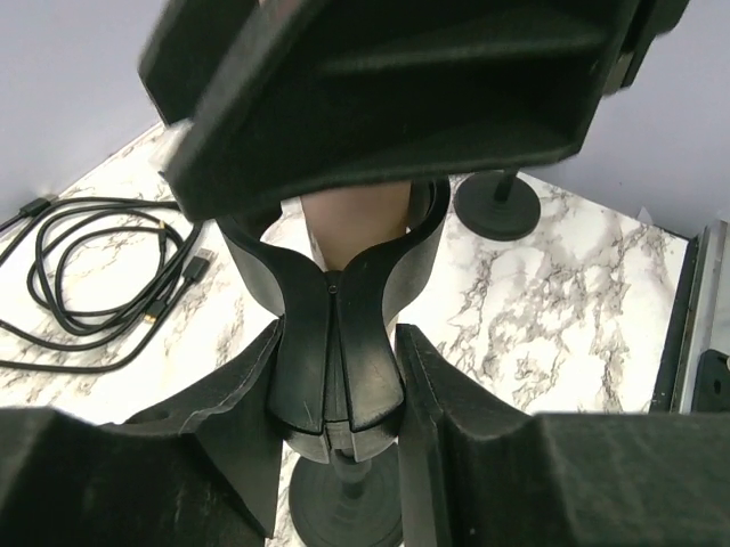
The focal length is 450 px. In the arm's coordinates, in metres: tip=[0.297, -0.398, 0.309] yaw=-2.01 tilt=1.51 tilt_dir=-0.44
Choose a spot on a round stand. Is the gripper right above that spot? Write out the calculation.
Round stand: pixel (343, 501)
Where the gripper would land: (348, 335)
Gap right in the image ~ -0.003 m
Gap up in the image ~ -0.004 m
Image right, in the arm's axes = (cos(yaw), sin(yaw)) = (cos(-2.01), sin(-2.01)) = (-0.425, -0.905)
Image up, in the arm's axes = (-sin(yaw), cos(yaw)) = (0.905, -0.425)
Move = gap right * image right + gap up * image up = -0.003 * (-0.425, -0.905) + (-0.004) * (0.905, -0.425) = (-0.002, 0.004) m
New position = tip + move = (0.297, -0.398) + (-0.002, 0.004) = (0.295, -0.394) m
Length of the move = sqrt((-0.002)**2 + 0.004**2) = 0.004 m
Lined up (within 0.02 m)? 0.004 < 0.02, so yes
